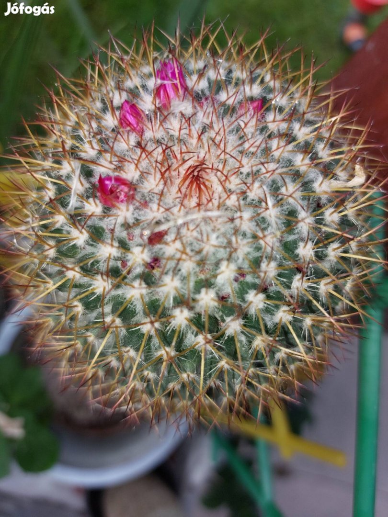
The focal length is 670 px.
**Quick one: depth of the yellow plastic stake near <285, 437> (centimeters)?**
It's 45.8cm away.

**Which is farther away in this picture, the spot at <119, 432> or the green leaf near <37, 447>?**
I think the spot at <119, 432>.

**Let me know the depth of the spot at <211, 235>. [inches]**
Its depth is about 12.0in.

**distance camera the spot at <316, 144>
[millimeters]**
Looks like 334mm.

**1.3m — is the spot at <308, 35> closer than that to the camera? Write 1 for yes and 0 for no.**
1

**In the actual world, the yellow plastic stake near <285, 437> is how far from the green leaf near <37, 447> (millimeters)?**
Best guess: 168mm.

